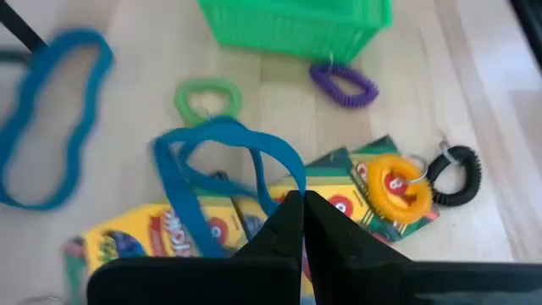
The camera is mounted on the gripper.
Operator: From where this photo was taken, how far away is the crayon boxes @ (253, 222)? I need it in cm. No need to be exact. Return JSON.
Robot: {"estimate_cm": 18}
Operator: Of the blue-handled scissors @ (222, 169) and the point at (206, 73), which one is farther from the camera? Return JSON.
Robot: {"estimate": "point at (206, 73)"}
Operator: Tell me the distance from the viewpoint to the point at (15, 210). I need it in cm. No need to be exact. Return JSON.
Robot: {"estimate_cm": 19}
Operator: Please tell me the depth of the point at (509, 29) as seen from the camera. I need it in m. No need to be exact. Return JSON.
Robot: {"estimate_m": 0.30}
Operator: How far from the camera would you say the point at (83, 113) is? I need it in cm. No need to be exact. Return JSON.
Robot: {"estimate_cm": 22}
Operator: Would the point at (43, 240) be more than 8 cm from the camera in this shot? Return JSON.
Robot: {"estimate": true}
